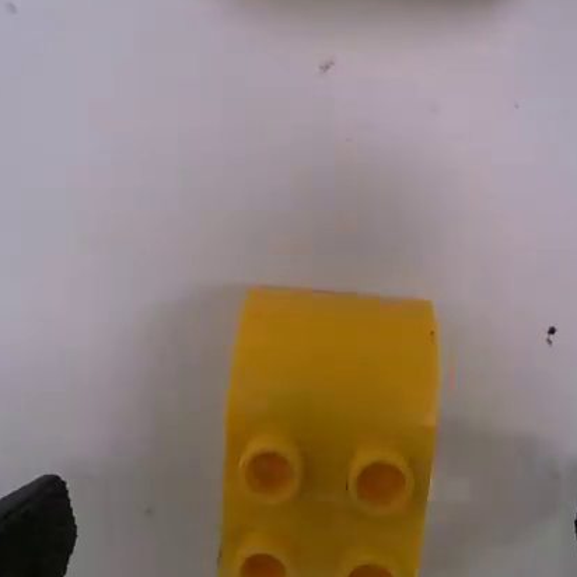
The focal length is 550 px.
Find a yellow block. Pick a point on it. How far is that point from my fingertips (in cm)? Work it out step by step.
Where the fingertips would meet: pixel (327, 503), depth ≈ 9.5 cm
Yellow block: pixel (335, 373), depth ≈ 8.1 cm
Forward = object depth − fingertip depth = 8.1 − 9.5 = -1.4 cm
Right of the fingertips ≈ 0.1 cm
Down from the fingertips ≈ -2.4 cm
Distance = √(forward² + right² + down²) = √((-1.4)² + 0.1² + (-2.4)²) = 2.8 cm
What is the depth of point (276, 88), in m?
0.094
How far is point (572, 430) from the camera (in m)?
0.102
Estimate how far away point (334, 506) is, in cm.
8.1
